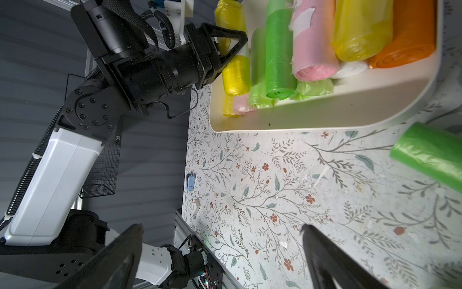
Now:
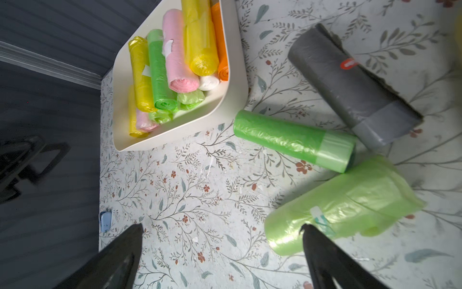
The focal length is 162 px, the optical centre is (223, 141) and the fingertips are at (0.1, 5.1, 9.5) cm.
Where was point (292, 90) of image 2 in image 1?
out of view
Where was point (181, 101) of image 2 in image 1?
[300, 91]
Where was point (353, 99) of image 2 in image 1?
out of view
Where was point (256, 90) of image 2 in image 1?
[447, 91]
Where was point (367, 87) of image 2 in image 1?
out of view
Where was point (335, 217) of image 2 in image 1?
out of view
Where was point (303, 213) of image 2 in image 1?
out of view
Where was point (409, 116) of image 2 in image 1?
out of view
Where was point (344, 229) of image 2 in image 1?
out of view
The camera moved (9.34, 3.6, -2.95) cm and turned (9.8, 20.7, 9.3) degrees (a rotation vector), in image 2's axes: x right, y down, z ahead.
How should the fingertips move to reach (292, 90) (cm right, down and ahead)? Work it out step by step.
In image 1: out of view, so can't triangulate
Estimated depth: about 24.1 cm
Right of the camera: about 10.2 cm
Down from the camera: about -7.1 cm
Offset = (right, down, depth) - fingertips = (10.2, -7.1, 24.1) - (0.1, 5.1, 9.5) = (10.1, -12.2, 14.6) cm
Would closing now pinch that exact spot? no
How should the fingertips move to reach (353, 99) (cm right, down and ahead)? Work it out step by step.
In image 1: out of view, so can't triangulate
Estimated depth: about 16.8 cm
Right of the camera: about 13.5 cm
Down from the camera: about -4.1 cm
Offset = (right, down, depth) - fingertips = (13.5, -4.1, 16.8) - (0.1, 5.1, 9.5) = (13.4, -9.2, 7.3) cm
Would closing now pinch that exact spot? no
